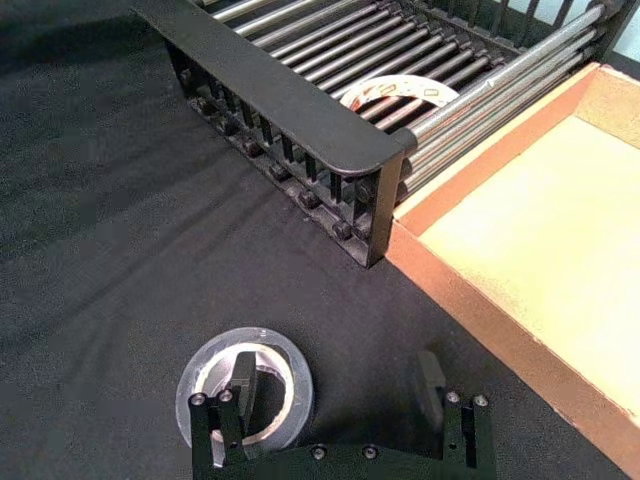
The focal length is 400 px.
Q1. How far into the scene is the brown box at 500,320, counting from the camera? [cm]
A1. 17.4 centimeters

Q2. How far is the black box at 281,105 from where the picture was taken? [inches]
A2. 7.1 inches

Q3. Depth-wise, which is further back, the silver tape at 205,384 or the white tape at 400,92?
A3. The white tape

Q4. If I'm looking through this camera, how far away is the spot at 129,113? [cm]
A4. 32.3 centimeters

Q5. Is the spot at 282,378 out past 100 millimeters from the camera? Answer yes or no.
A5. Yes

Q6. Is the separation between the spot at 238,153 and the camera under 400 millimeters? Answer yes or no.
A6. Yes

